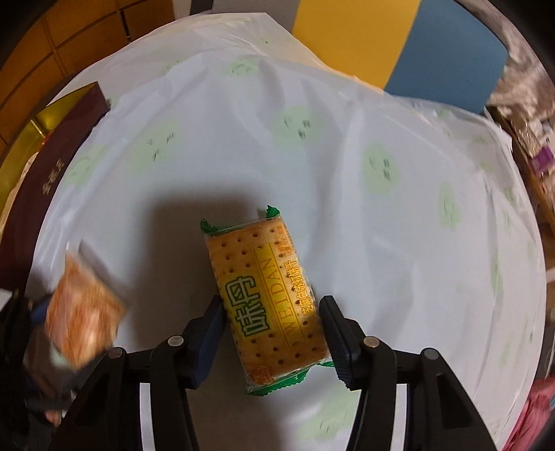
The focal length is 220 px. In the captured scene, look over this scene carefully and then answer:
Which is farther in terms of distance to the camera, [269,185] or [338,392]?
[269,185]

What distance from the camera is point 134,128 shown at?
157 mm

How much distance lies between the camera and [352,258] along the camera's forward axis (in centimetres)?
13.1

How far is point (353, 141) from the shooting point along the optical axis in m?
0.171

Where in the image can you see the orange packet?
(82, 309)

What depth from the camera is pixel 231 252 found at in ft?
0.344

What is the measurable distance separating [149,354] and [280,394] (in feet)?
0.244

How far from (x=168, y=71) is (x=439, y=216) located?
0.339m

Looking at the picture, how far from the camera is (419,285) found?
12.9 cm

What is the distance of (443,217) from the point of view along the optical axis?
0.521ft

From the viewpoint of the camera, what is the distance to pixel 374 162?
167 mm

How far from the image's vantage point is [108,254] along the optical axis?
0.362 ft

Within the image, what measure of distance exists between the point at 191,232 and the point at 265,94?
153 mm

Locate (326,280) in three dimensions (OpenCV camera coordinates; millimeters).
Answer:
(30, 32, 123)

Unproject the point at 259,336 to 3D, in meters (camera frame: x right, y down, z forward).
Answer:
(-0.008, 0.050, 0.088)

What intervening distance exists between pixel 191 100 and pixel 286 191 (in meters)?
0.139

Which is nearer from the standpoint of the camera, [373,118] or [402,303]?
[402,303]

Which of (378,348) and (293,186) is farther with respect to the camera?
(293,186)
